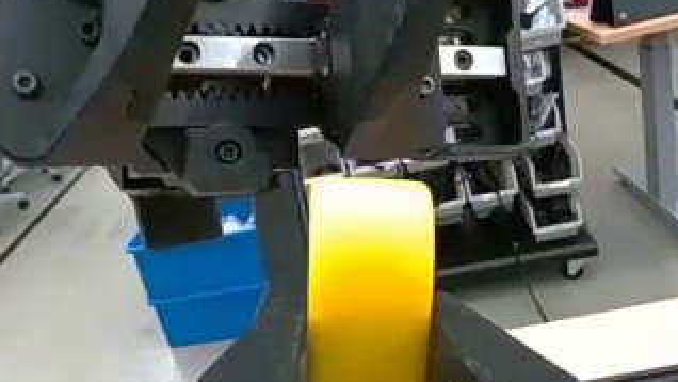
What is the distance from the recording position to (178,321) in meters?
2.278

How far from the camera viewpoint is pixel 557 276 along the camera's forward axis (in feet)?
7.402

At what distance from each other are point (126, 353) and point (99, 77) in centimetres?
241.5

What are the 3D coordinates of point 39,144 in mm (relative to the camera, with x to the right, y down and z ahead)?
(-67, -11, 150)

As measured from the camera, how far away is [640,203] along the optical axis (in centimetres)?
260.4

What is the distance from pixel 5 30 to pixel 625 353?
1.945ft

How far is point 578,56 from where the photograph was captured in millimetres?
4528

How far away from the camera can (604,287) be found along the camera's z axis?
2.165m

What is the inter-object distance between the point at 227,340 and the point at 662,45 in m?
1.687

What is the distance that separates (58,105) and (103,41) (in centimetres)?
2.5

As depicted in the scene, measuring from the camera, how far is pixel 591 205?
8.733 ft

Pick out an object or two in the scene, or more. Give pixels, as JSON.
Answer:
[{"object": "yellow ring-shaped tape roll", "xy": [369, 297]}]

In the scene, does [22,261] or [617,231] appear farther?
[22,261]

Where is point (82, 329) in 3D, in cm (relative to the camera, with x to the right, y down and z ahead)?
(-99.7, 53.6, 258.9)

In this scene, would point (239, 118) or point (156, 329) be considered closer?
point (239, 118)

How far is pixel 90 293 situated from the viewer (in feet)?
9.386

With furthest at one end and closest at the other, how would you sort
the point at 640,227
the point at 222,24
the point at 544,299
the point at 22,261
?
1. the point at 22,261
2. the point at 640,227
3. the point at 544,299
4. the point at 222,24

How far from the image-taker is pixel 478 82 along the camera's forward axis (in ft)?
0.702
